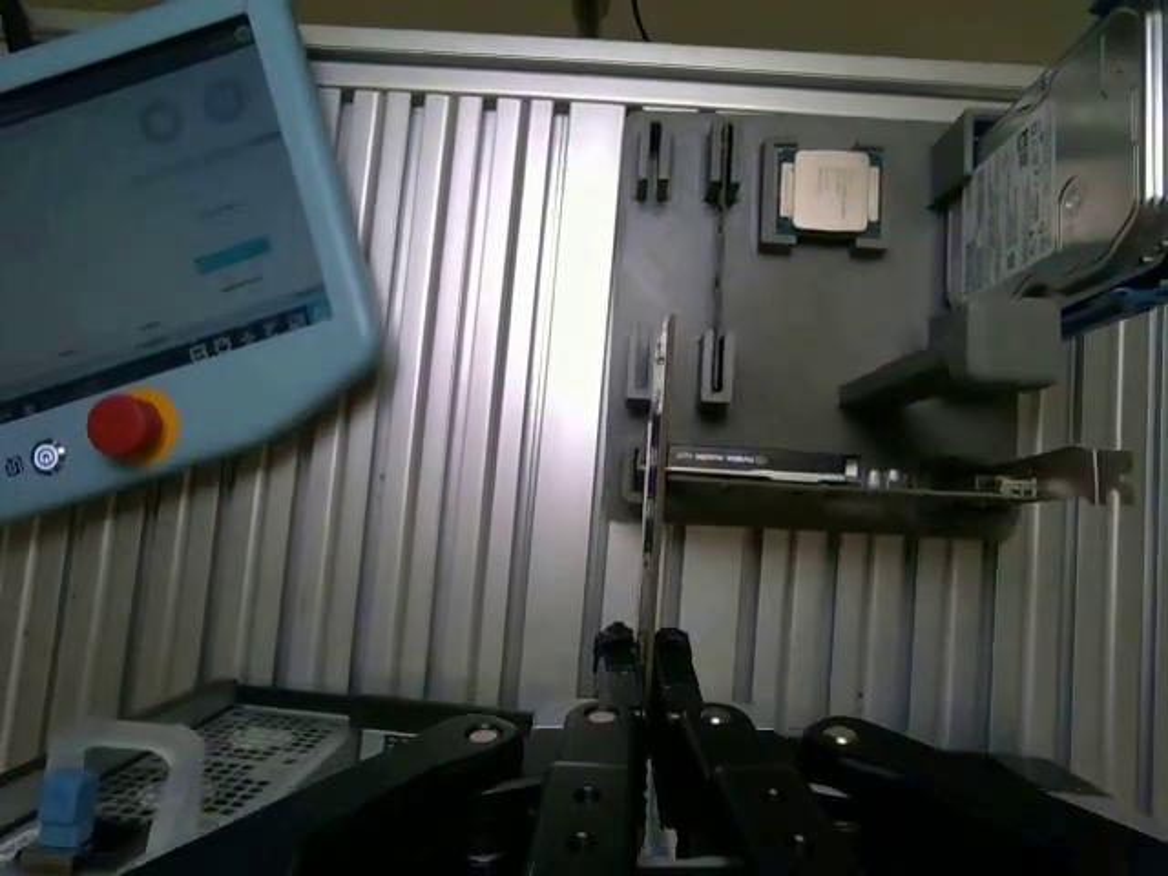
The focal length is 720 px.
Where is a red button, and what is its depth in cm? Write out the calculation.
Location: (123, 420)
Edges: (125, 395), (125, 460)
Span in pixels = 460 − 395 = 65 px
Physical span ≈ 3.0 cm
Depth = focal length × physical span / span in pixels = 720 × 3.0 / 65 = 33.2 cm
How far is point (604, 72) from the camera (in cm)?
39.5
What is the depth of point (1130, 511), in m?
0.359
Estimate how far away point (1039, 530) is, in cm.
35.9
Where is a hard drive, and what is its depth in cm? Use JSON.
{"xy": [1061, 214], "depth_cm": 26.6}
